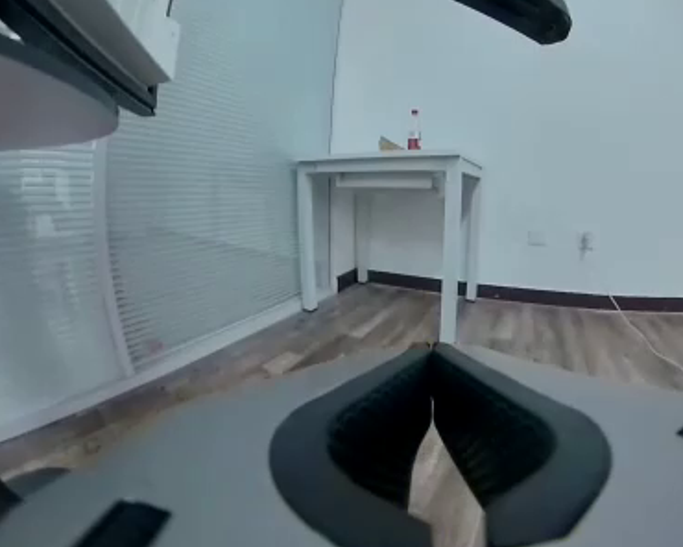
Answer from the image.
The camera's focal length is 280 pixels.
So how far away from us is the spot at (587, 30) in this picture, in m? 0.674 m
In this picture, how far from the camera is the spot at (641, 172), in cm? 77.8 cm
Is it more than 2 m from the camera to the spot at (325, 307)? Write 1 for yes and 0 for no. 0
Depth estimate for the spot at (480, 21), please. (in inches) 37.9 in
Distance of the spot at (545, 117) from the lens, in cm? 97.0 cm
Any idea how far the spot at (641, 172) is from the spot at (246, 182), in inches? 73.6 in
